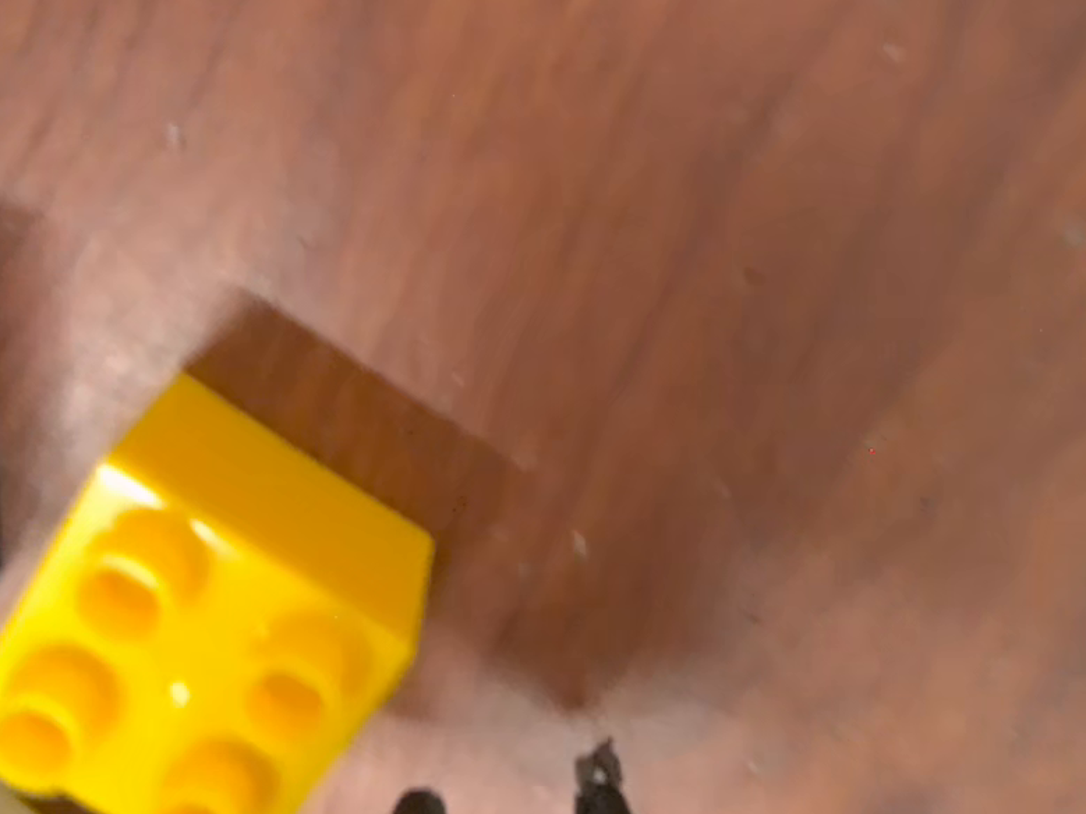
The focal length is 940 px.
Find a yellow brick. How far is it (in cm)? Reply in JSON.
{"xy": [209, 623], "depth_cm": 7.9}
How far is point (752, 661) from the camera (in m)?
0.104
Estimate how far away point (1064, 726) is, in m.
0.107
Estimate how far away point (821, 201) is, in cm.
9.0
